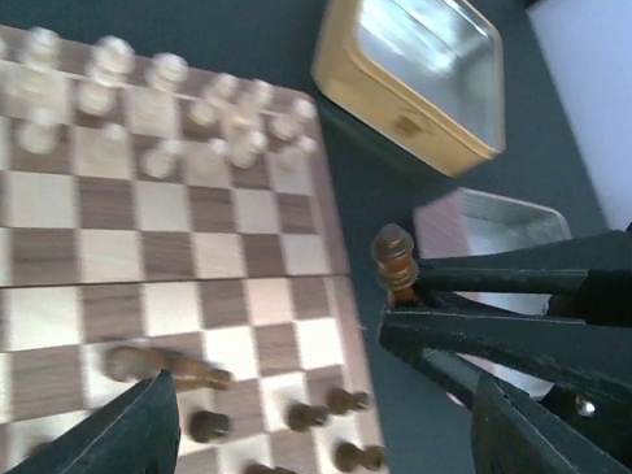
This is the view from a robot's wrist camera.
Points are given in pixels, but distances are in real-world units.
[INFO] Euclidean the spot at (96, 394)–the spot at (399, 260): 0.17 m
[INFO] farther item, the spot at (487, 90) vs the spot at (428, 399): The spot at (487, 90)
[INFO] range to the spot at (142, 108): 0.29 m
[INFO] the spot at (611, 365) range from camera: 0.13 m
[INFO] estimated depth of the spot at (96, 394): 0.24 m
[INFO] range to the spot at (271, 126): 0.36 m
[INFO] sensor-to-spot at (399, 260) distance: 0.15 m
